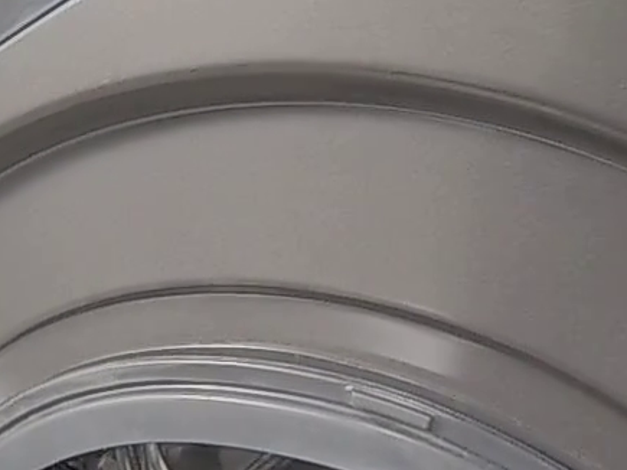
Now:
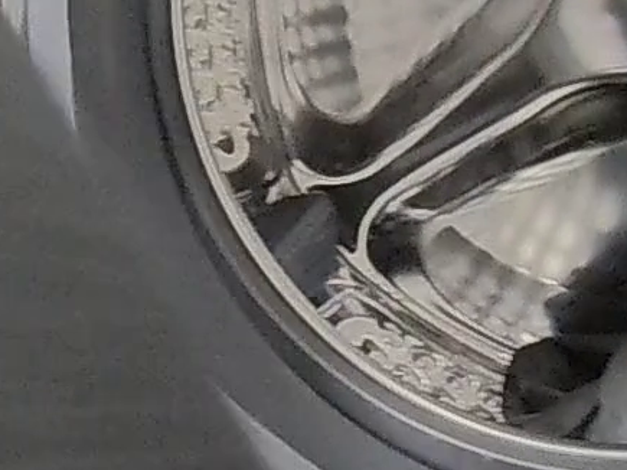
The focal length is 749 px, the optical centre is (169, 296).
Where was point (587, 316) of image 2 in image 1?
out of view
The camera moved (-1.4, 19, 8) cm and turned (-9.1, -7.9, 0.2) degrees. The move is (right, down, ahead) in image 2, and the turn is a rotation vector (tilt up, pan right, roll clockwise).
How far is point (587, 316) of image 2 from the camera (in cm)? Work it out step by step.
Match in image 1: out of view, so can't triangulate
Depth by eye ≈ 46.7 cm
